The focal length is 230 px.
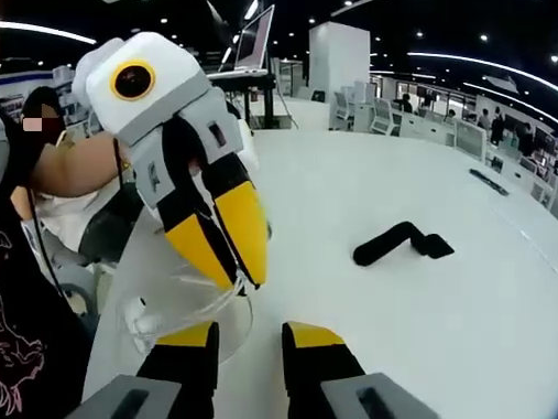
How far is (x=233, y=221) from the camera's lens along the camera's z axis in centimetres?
11.8

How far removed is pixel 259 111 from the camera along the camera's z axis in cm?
187.8

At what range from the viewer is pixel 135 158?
14.2 centimetres

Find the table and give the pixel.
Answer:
(472, 335)

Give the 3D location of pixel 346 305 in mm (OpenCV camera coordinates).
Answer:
(49, 67, 151)

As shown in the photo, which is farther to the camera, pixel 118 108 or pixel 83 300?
pixel 83 300

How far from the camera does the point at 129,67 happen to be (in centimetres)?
9.9

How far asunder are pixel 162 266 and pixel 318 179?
0.252m

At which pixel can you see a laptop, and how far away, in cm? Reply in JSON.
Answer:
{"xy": [258, 38], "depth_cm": 64.5}

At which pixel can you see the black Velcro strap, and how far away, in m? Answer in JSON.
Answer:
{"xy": [382, 246], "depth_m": 0.185}

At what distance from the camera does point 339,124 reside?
402.3cm

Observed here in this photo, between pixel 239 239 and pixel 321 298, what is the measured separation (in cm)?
8.2

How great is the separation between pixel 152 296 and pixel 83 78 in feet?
0.558

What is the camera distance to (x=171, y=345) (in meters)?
0.077

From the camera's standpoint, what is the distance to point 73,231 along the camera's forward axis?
1.870ft

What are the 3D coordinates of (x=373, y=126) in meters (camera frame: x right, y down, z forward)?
(1.464, -1.266, 3.198)

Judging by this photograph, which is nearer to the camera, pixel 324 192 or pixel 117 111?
pixel 117 111

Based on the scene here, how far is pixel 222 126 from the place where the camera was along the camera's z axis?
0.139m

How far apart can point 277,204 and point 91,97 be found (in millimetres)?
217

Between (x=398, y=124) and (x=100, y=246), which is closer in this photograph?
(x=100, y=246)

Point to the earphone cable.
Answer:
(211, 305)
